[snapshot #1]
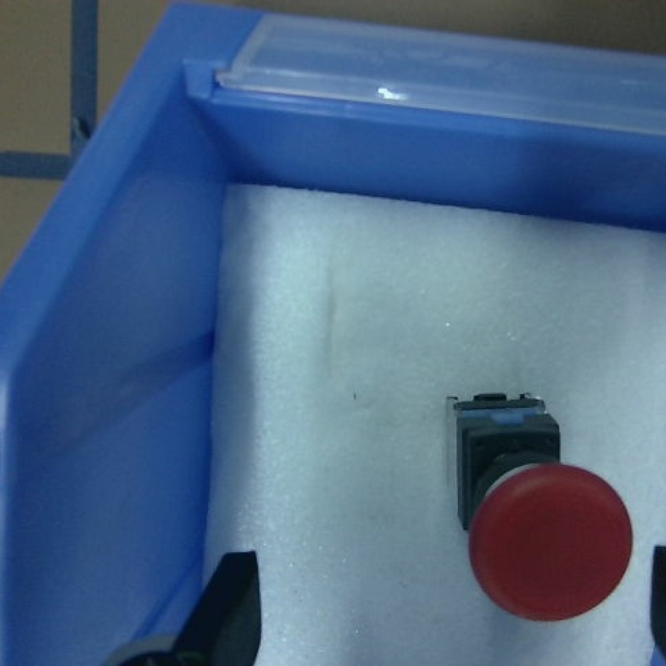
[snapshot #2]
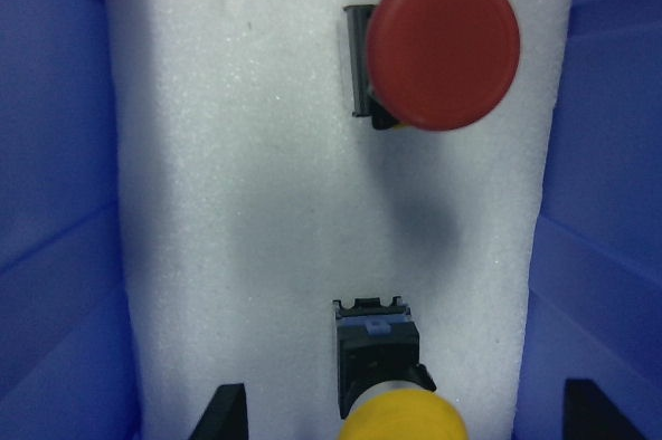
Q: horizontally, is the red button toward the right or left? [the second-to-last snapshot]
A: right
